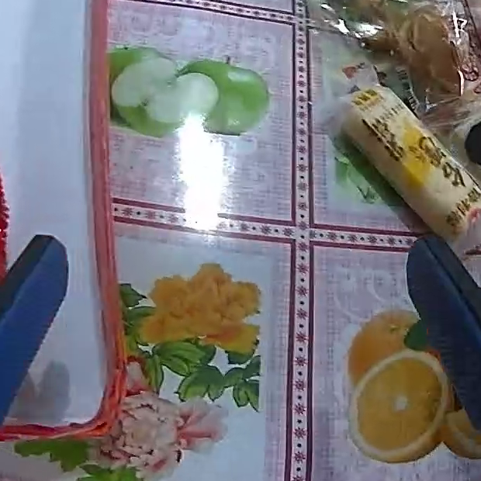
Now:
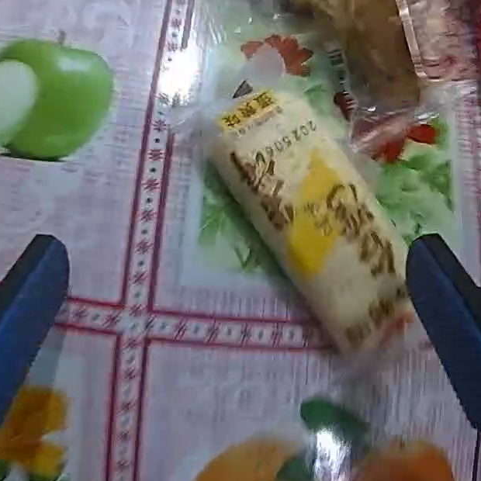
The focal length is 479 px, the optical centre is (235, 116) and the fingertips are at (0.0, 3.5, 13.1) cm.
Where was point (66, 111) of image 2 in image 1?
[239, 105]
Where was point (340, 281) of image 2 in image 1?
[437, 188]
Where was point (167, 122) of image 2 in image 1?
[305, 112]
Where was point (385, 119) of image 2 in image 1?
[440, 109]
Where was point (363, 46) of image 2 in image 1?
[423, 64]
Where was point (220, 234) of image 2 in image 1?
[349, 179]
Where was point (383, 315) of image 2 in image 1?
[466, 209]
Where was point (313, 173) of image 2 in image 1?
[408, 131]
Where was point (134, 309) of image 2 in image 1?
[301, 224]
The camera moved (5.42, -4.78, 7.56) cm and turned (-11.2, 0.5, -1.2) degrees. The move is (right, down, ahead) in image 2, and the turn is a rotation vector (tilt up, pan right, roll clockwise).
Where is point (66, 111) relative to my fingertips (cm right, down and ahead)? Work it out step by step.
In image 1: (239, 105)
Lens distortion: small
Corrected for the turn = (239, 105) rotated by (11.2, -0.5, 1.2) degrees = (236, 10)
Disparity in x = 236 - 66 = 170 px
Pixels from centre = 236 - 235 = 1 px
Depth = (focal length × move right - pixels from centre × move ahead) / disparity = (479 × 5.42 - 1 × 7.56) / 170 = (2596.18 - 7.56) / 170 = 2588.62 / 170 = 15.2 cm
Right of the camera ≈ -5.6 cm
Down from the camera ≈ -0.2 cm
Offset = (right, down, depth) - fingertips = (-5.6, -0.2, 15.2) - (0.0, 3.5, 13.1) = (-5.6, -3.7, 2.1) cm
Between the fingers? no
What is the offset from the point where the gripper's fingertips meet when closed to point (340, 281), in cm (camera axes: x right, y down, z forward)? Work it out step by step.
In image 1: (437, 188)
Lens distortion: large, but it mostly cancels out here
Corrected for the turn = (437, 188) rotated by (11.2, -0.5, 1.2) degrees = (429, 98)
Disparity in y = 98 - 281 = -183 px
Pixels from centre = 98 - 116 = -18 px
Depth = (focal length × move down - pixels from centre × move ahead) / disparity = (479 × (-4.78) - (-18) × 7.56) / (-183) = (-2289.62 - (-136.08)) / (-183) = -2153.54 / (-183) = 11.8 cm
Right of the camera ≈ 2.7 cm
Down from the camera ≈ 4.3 cm
Offset = (right, down, depth) - fingertips = (2.7, 4.3, 11.8) - (0.0, 3.5, 13.1) = (2.7, 0.8, -1.3) cm
Between the fingers? maybe
